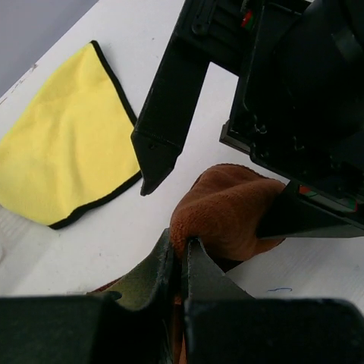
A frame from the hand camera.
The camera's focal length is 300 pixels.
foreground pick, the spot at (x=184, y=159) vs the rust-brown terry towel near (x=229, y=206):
the rust-brown terry towel near (x=229, y=206)
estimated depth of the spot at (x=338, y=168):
0.125 m
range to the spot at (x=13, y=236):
0.418 m
